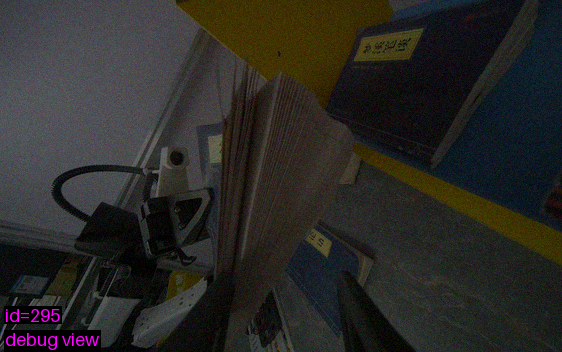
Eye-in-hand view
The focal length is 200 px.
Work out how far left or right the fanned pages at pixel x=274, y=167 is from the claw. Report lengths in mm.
4 left
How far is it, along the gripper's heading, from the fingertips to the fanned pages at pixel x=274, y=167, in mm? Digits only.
27
